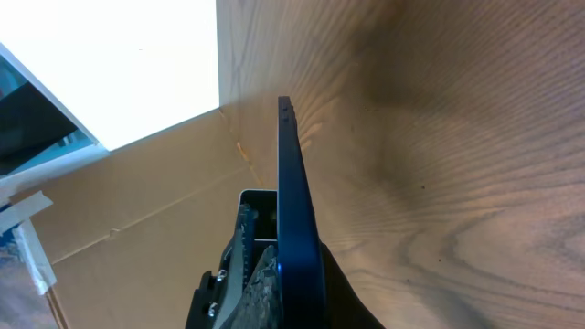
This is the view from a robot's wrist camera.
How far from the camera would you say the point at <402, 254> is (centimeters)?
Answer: 40.1 centimetres
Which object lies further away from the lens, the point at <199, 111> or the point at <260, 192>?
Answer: the point at <199, 111>
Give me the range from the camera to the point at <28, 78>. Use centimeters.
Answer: 52.8 centimetres
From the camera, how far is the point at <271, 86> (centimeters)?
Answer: 52.2 centimetres
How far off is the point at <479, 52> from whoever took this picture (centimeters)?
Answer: 20.1 centimetres
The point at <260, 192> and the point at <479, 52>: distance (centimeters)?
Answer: 18.7 centimetres
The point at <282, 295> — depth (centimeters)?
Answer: 6.8 centimetres
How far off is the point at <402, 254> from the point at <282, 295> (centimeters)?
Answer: 37.9 centimetres
